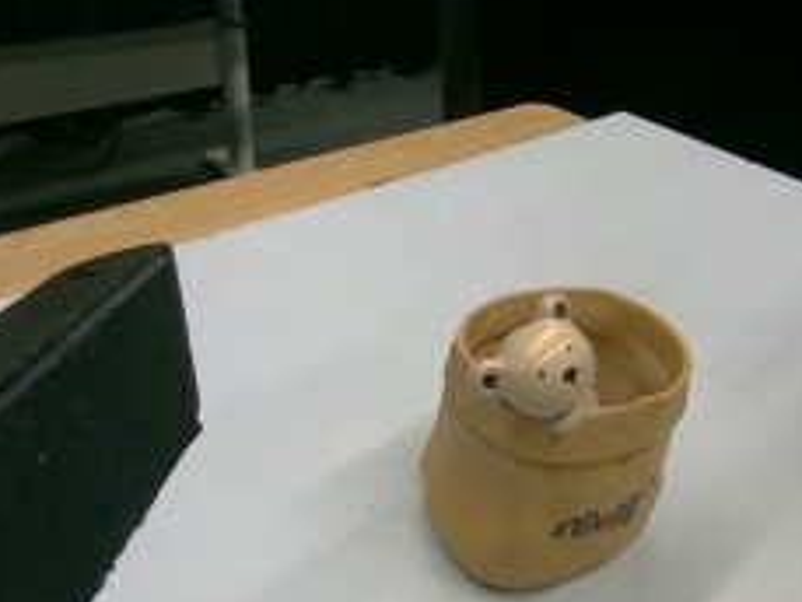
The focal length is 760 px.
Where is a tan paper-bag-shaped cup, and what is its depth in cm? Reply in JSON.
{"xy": [541, 491], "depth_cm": 23.0}
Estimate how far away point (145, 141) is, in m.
2.061
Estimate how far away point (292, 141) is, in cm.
212.2
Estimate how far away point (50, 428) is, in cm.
6.6
